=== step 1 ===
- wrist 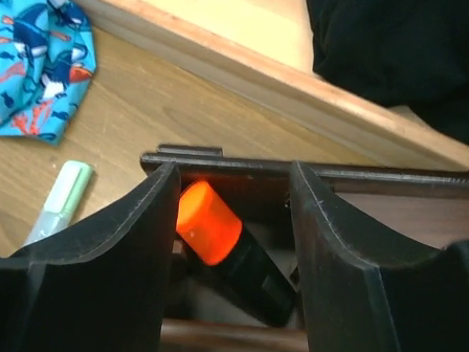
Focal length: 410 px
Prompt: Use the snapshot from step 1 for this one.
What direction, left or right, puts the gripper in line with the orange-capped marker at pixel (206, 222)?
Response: Hmm, left.

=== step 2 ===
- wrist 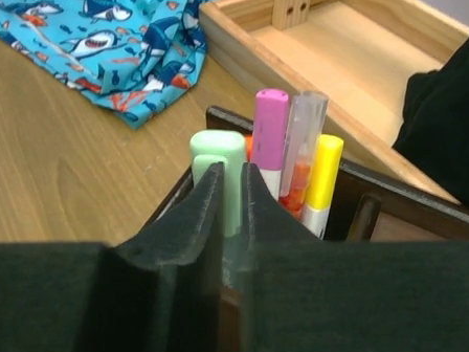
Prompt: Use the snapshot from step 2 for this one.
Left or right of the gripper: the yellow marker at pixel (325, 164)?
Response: Should be right.

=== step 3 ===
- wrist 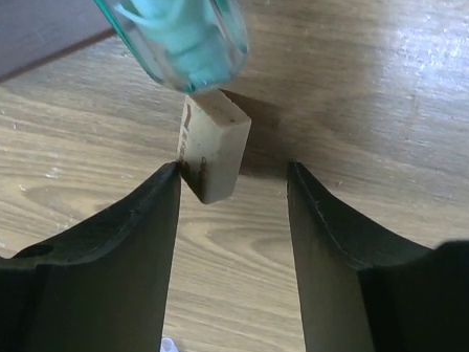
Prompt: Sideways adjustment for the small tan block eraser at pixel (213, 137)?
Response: 0.5 centimetres to the left, more or less.

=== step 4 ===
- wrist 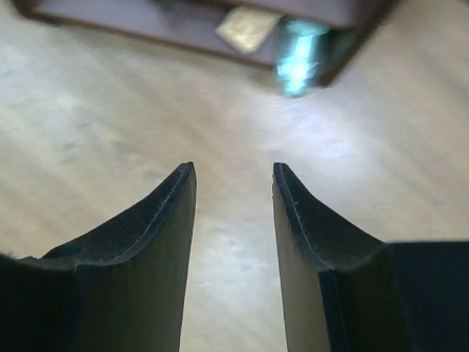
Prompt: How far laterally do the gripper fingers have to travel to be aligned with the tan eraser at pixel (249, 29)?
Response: Close to 0.7 centimetres to the right.

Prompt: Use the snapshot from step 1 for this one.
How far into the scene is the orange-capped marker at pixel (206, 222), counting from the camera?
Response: Looks like 16.7 centimetres.

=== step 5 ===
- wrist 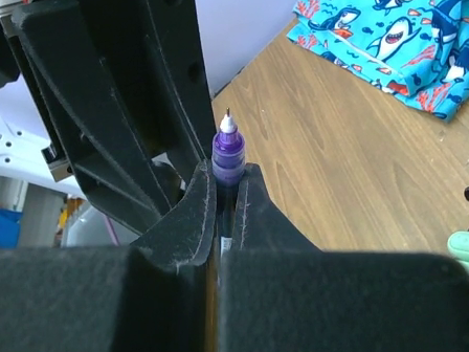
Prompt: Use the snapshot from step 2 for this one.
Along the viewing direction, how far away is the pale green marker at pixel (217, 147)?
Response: It's 15.9 centimetres away.

